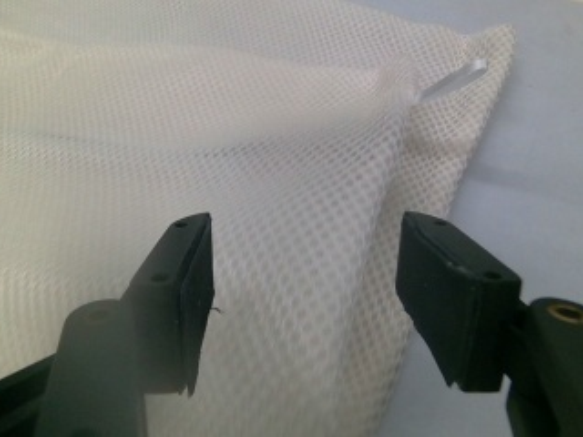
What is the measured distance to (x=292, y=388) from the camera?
4.45 inches

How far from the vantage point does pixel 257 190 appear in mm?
175

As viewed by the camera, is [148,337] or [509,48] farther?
[509,48]

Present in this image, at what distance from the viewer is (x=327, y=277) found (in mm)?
130

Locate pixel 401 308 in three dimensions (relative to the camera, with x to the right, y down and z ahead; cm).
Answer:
(4.1, 3.4, 14.9)

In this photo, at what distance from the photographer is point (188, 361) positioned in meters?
0.072

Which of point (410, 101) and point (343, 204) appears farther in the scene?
point (410, 101)

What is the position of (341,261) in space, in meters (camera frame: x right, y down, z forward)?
(0.016, 0.014, 0.133)

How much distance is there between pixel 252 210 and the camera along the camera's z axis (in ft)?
0.553

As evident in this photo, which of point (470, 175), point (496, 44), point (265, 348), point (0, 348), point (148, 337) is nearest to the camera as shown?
point (148, 337)

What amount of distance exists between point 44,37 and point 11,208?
13.7 cm

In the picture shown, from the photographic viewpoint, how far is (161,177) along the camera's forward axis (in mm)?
189

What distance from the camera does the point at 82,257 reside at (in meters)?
0.166

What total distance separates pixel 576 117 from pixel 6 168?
0.288 meters

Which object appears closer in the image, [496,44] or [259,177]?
[259,177]

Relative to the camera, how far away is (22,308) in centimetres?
15.2

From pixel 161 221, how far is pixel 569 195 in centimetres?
17.9

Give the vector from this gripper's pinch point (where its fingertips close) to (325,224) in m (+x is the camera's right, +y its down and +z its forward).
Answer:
(0.009, -0.004, 0.036)

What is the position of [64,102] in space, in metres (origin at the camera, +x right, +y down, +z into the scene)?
(-0.132, -0.067, 0.222)

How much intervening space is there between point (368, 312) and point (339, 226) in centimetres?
3.4

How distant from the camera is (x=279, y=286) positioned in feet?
0.453

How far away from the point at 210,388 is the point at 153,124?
0.479 feet

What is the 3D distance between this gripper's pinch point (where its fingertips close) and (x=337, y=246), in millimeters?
29

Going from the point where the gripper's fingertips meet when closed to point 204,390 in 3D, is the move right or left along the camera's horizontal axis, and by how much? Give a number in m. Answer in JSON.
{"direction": "left", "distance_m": 0.029}

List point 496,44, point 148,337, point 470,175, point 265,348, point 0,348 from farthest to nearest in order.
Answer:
point 496,44, point 470,175, point 0,348, point 265,348, point 148,337

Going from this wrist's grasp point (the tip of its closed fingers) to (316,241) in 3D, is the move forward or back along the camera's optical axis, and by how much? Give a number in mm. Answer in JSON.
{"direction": "forward", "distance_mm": 31}
